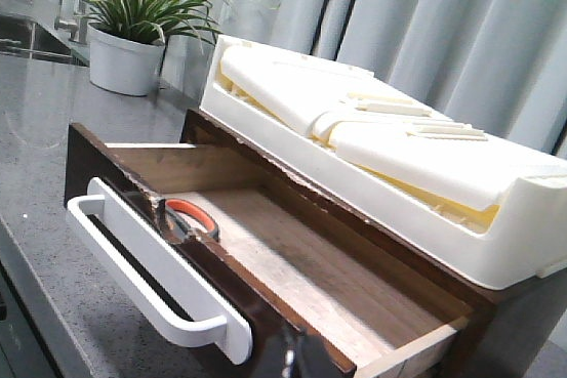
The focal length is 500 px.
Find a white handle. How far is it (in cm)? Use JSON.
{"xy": [221, 327], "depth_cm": 28.0}
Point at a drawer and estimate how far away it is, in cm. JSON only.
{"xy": [290, 263], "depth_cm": 44.6}
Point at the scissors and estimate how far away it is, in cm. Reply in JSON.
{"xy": [201, 217], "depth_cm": 46.3}
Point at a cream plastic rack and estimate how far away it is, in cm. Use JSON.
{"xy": [507, 212], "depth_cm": 30.0}
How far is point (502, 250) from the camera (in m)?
0.307
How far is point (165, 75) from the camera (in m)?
1.358
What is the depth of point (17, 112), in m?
0.850
